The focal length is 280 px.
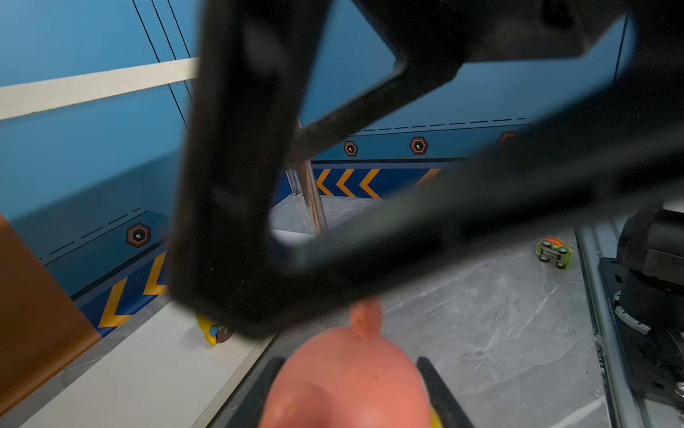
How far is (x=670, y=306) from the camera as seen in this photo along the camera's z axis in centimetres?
27.9

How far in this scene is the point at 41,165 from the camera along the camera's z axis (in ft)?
1.522

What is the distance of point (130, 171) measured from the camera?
56.6 centimetres

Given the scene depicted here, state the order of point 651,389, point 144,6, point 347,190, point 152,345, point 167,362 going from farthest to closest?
1. point 347,190
2. point 144,6
3. point 152,345
4. point 167,362
5. point 651,389

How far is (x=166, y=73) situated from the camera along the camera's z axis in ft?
0.780

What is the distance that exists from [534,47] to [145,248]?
27.77 inches

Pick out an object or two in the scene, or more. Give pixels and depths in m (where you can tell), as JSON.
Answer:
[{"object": "green car", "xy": [554, 253], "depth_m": 0.424}, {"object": "pink figurine", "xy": [349, 401]}]

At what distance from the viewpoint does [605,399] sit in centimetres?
27.5

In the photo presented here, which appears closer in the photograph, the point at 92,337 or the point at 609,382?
the point at 609,382

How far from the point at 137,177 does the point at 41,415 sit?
0.382 metres

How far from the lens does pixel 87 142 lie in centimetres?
50.9

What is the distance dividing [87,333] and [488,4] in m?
0.721

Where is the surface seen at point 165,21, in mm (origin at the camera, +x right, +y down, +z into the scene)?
(-370, -377, 601)

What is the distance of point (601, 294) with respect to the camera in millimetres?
366

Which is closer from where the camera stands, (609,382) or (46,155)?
(609,382)

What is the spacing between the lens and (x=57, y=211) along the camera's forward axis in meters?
0.483

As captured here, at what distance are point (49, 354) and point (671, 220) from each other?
0.851 metres

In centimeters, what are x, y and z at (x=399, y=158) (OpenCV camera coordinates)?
(15.2, -13.7, 73.9)
